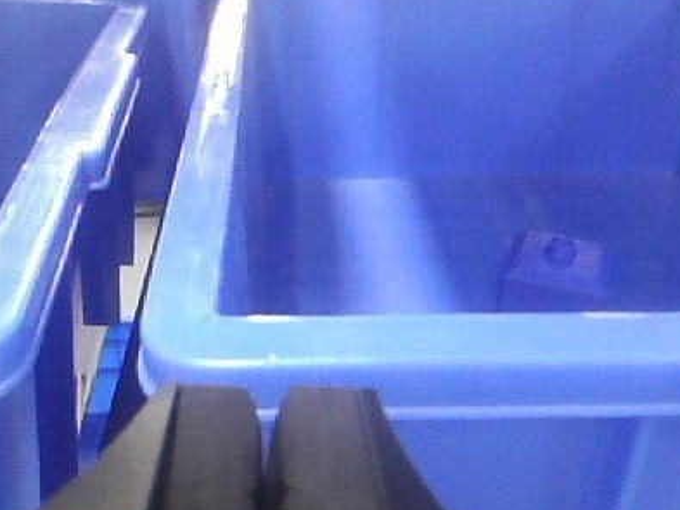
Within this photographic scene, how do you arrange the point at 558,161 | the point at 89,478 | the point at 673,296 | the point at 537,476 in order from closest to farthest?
the point at 89,478, the point at 537,476, the point at 673,296, the point at 558,161

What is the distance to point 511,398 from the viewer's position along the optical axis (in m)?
0.18

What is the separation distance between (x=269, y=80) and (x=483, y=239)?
0.18 meters

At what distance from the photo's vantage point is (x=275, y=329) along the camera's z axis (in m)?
0.18

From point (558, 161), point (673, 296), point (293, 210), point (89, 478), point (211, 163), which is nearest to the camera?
point (89, 478)

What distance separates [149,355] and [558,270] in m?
0.26

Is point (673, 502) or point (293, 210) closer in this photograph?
point (673, 502)

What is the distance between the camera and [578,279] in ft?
1.28

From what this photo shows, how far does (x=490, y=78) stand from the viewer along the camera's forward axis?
0.62 meters

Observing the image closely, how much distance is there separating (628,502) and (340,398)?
4.63 inches

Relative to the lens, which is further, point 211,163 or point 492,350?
point 211,163

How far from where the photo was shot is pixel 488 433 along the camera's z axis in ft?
0.63

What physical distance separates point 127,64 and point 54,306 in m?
0.17

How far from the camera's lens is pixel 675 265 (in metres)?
0.55

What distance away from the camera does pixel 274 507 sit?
0.09 m

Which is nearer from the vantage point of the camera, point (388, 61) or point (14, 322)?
point (14, 322)

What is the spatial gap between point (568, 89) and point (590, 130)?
0.04m

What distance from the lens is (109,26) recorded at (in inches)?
16.81

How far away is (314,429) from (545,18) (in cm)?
54.6

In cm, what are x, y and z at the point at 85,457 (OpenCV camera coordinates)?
(-10.5, 8.4, 34.9)

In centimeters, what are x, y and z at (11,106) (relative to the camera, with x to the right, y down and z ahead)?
(-18.9, -8.6, 47.6)

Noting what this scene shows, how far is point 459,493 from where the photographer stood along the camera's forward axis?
0.20 meters

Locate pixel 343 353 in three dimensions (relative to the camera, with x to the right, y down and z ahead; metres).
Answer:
(0.001, 0.020, 0.176)
